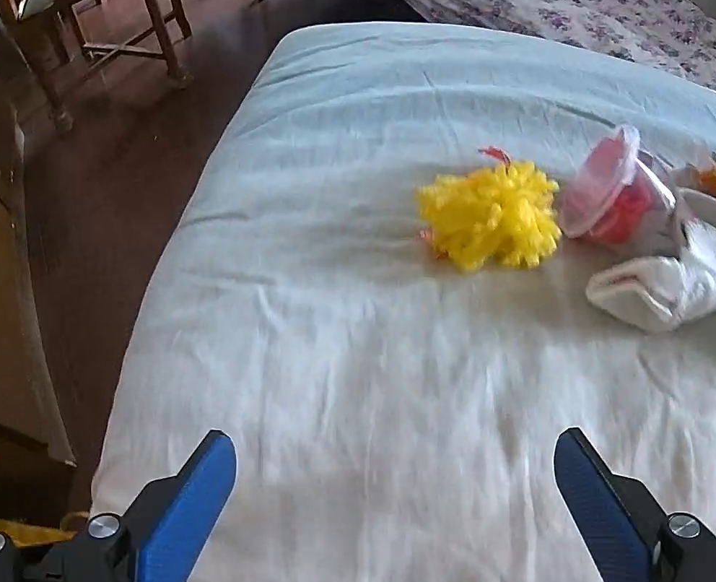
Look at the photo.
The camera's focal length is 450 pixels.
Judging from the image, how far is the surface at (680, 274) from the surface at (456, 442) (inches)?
4.0 in

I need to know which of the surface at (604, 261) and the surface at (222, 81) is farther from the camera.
the surface at (222, 81)

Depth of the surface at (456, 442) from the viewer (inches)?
5.4 in

